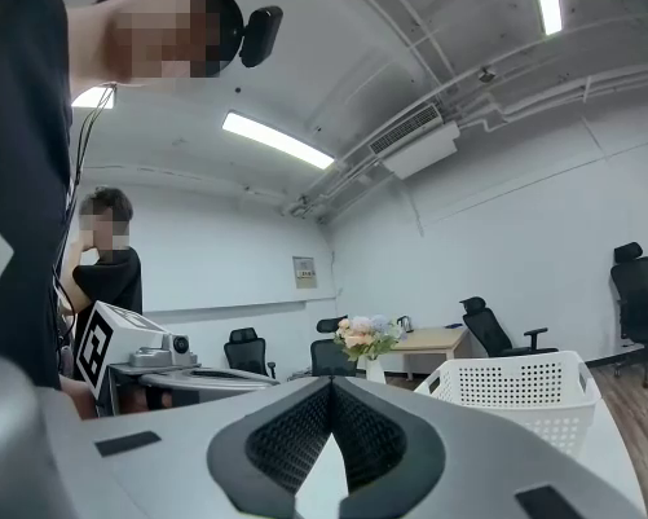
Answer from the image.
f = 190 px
> Which is nearer to us in this shot, the point at (470, 203) or the point at (353, 346)?
point at (353, 346)
> From this vantage point, how far off is the point at (167, 322)? Measure in metres. Digits only.
1.87
> I want to know how far the point at (433, 206) is from the camera. Measure in metres. Digits only.
2.52
> camera to the point at (428, 353) distance pls
Measure in metres. Digits only.
2.35
> Of the point at (162, 233) and the point at (270, 161), is the latter farther from the camera?
Yes.
> How far is the point at (270, 161) located from the point at (433, 206)? Measure in metres. Digits only.
2.38
